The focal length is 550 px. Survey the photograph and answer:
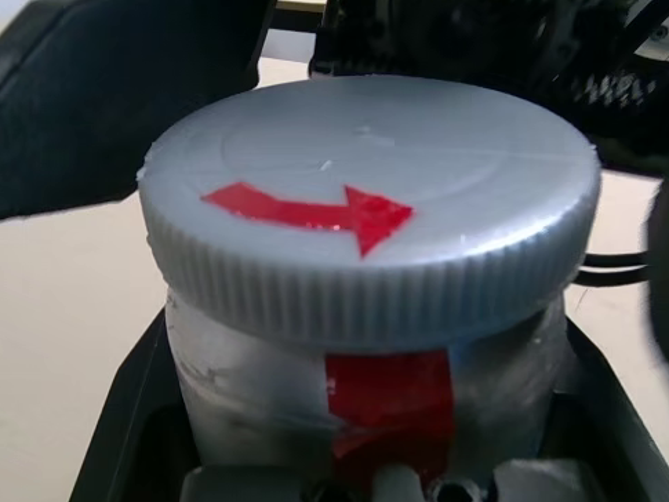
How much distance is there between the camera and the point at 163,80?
0.301 ft

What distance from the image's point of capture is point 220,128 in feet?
0.263

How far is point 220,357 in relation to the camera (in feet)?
0.223

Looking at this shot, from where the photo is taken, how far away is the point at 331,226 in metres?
0.060

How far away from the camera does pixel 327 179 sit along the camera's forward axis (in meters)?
0.068

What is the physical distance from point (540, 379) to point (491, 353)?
0.013 metres

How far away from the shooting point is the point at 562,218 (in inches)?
2.43

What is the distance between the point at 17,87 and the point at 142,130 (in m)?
0.023

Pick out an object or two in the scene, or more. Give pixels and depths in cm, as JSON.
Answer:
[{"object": "silver-grey bottle", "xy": [362, 393], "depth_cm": 6.4}]

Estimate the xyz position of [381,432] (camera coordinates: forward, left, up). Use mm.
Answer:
(65, -6, -22)

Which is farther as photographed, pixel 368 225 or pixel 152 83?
pixel 152 83

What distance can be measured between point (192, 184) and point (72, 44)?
29mm

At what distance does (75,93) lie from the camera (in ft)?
0.256

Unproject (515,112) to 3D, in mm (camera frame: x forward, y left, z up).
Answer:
(82, -27, 20)

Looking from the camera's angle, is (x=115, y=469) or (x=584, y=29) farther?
(x=584, y=29)

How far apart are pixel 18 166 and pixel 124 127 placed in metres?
0.019

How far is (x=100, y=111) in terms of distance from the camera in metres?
0.083
